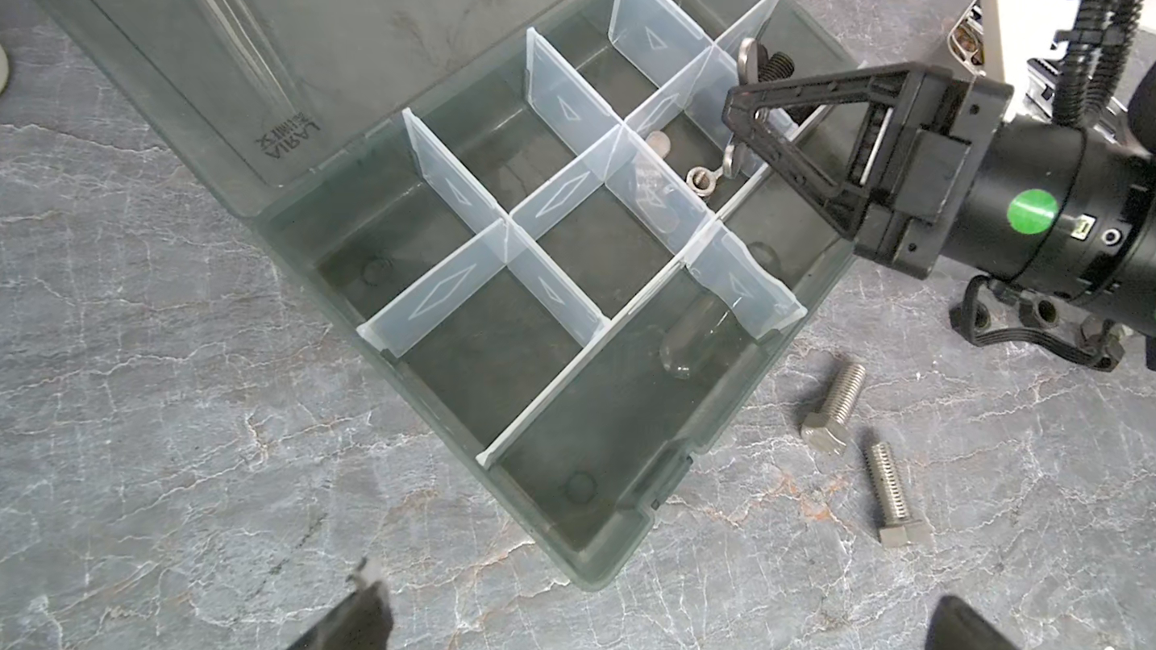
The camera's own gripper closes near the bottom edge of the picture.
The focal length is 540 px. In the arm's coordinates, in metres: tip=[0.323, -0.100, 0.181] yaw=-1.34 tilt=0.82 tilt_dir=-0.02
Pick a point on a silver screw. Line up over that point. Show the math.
Silver screw: pixel (824, 427)
Spot straight below the gripper: (565, 556)
Gap right in the picture ≈ 0.133 m
Gap up in the picture ≈ 0.051 m
Picture right, in the arm's axes = (cos(yaw), sin(yaw)) = (cos(-1.34), sin(-1.34)) = (0.229, -0.973)
Picture up, in the arm's axes = (-sin(yaw), cos(yaw)) = (0.973, 0.229)
Move = gap right × picture right + gap up × picture up = 0.133 × (0.229, -0.973) + 0.051 × (0.973, 0.229) = (0.080, -0.118) m
New position = tip + move = (0.323, -0.100) + (0.080, -0.118) = (0.403, -0.218) m
Length of the move = √(0.080² + (-0.118)²) = 0.143 m
Lined up before the move (within 0.02 m)? 0.143 ≥ 0.02, so no
